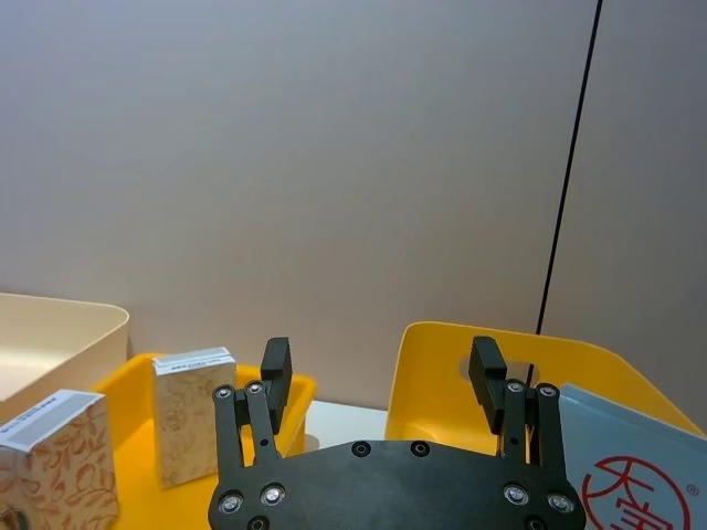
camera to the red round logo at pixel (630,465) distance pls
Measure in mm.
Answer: I'd estimate 186 mm.
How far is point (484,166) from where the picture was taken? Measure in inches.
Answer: Maybe 16.8 in.
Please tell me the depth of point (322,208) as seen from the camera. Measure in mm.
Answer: 456 mm.
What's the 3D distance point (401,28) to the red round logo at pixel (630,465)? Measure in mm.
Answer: Roughly 388 mm in a straight line.
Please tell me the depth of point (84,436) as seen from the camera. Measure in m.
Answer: Maybe 0.275 m.
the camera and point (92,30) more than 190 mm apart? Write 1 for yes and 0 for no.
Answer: 1
